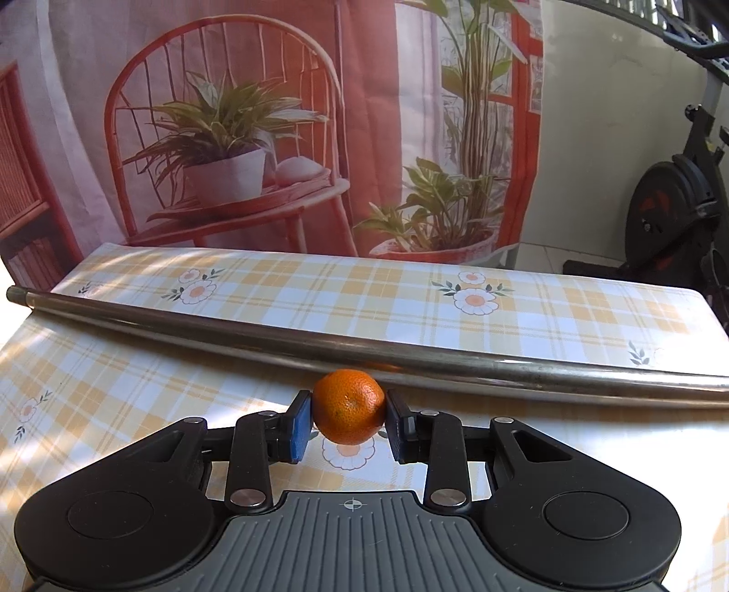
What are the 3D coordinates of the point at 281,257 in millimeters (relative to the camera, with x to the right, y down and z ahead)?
(-77, -68, 372)

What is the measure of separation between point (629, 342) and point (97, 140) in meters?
0.751

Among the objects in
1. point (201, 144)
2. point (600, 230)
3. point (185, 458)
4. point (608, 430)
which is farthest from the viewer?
point (600, 230)

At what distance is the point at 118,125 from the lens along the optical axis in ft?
1.273

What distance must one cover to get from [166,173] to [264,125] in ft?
0.609

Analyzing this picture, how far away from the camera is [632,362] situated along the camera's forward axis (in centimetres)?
20.7

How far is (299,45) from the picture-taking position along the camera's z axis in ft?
1.347

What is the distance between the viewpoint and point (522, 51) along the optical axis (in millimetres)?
497

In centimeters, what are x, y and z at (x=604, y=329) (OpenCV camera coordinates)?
(22.4, 1.0, 23.7)

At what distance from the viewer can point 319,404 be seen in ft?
0.439

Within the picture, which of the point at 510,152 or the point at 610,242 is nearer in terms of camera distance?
the point at 510,152

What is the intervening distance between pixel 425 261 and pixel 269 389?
63.4 centimetres

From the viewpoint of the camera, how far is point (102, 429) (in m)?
0.206

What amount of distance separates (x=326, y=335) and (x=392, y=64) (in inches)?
21.04

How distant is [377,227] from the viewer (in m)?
0.703

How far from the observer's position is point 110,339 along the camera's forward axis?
0.282 metres

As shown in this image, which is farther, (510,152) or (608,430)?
(510,152)
